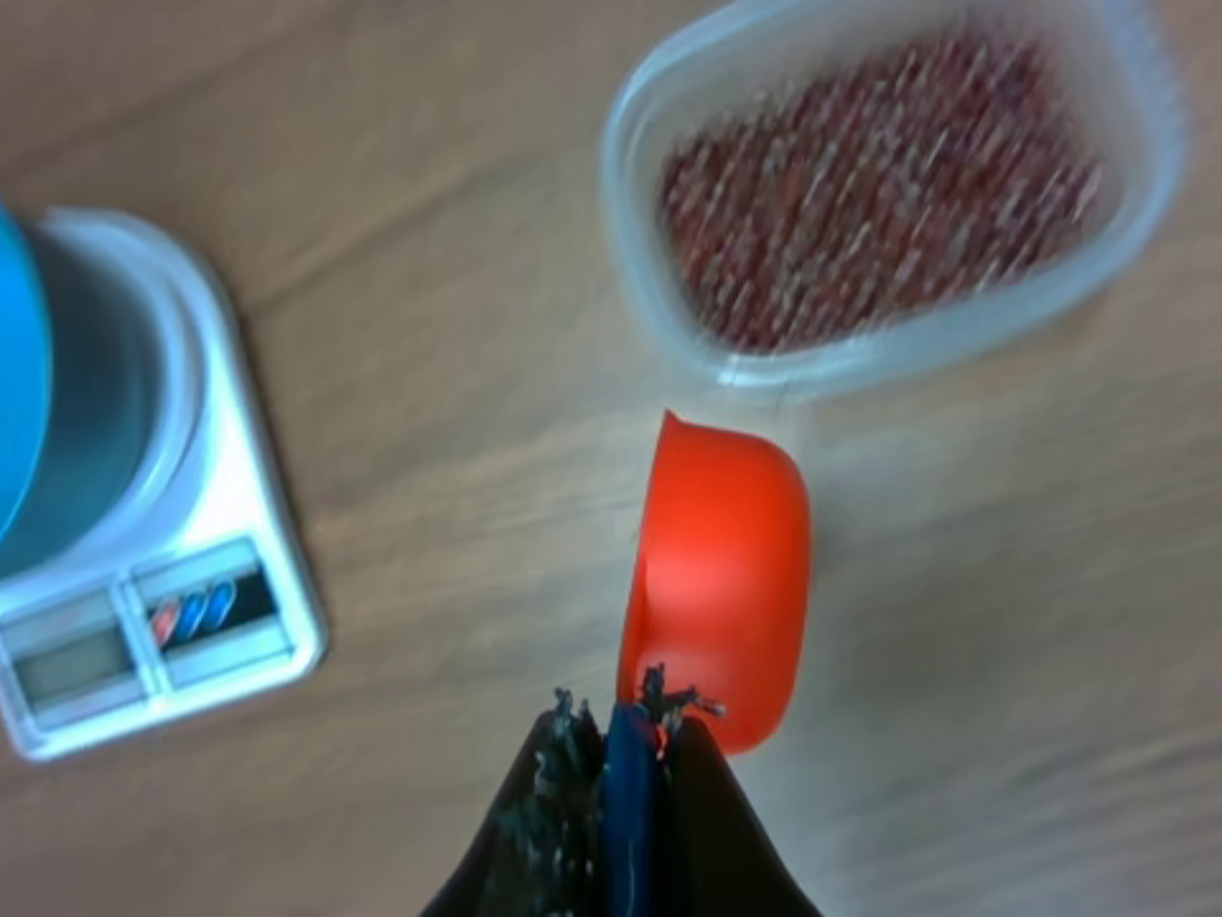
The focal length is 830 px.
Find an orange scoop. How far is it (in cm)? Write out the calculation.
Pixel: (724, 548)
Endpoints: (634, 572), (804, 601)
Size in the image = √((804 - 634)² + (601 - 572)²) = 172 px
Actual size ≈ 2.9 cm
Depth = focal length × actual size / size in the image = 830 × 2.9 / 172 = 14.0 cm
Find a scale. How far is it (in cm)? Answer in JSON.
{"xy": [159, 625], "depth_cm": 34.7}
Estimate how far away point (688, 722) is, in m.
0.088
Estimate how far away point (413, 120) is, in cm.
35.4
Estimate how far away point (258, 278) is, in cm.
36.6
